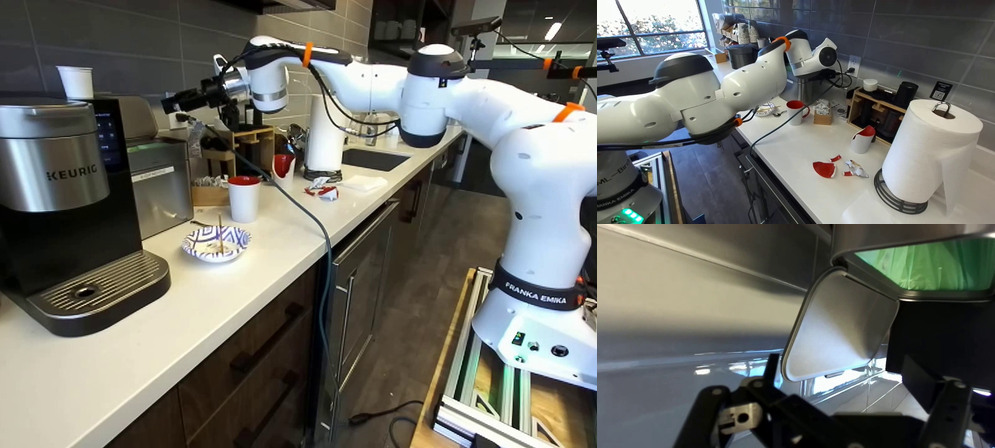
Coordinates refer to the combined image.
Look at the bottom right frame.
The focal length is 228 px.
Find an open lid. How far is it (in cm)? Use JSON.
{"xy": [836, 330], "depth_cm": 24.2}
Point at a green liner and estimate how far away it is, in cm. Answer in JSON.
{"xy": [932, 268], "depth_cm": 31.5}
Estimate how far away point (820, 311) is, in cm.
20.5
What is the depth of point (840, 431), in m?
0.07
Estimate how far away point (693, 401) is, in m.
0.24
